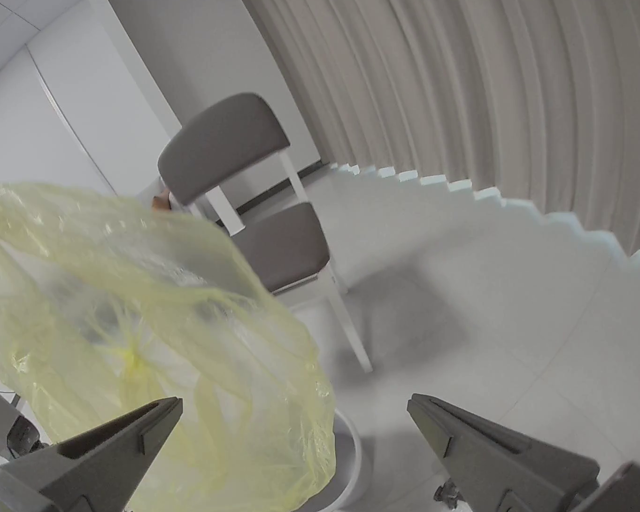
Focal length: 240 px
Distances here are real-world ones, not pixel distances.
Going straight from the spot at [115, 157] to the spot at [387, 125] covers 237 cm.
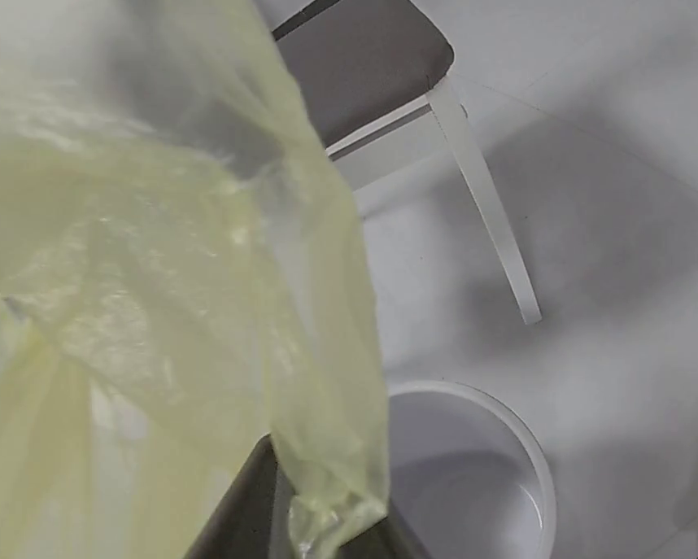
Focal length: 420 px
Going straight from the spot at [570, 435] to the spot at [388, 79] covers 47 cm.
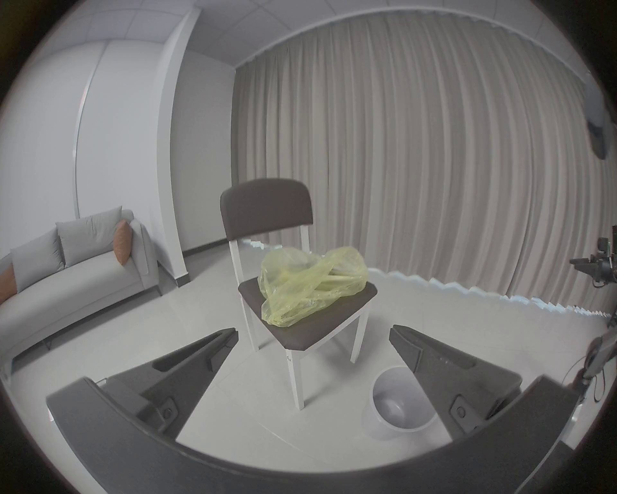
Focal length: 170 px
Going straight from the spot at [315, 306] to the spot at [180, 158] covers 236 cm.
